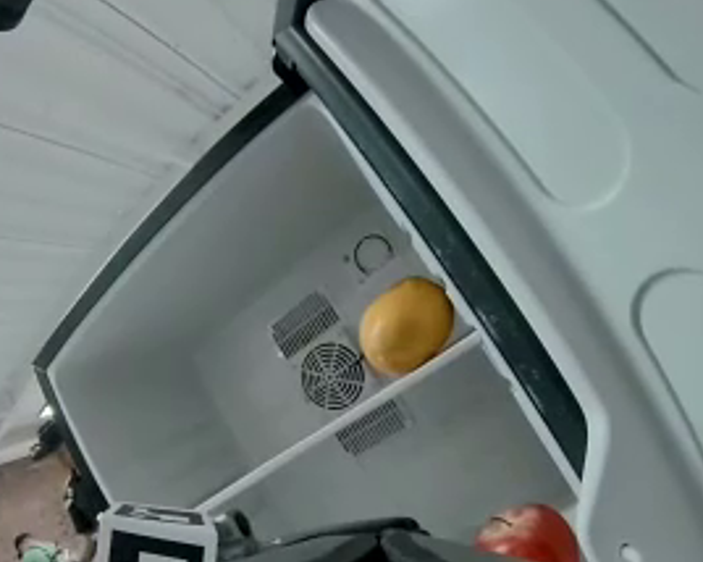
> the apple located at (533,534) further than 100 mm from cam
yes
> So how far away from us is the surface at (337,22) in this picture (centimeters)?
It's about 17.2 cm away.
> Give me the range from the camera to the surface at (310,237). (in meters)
About 0.444 m from the camera.
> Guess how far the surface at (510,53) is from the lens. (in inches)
Roughly 4.9 in.
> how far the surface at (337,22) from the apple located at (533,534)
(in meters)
~0.327 m
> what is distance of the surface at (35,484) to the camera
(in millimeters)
Roughly 3349 mm.
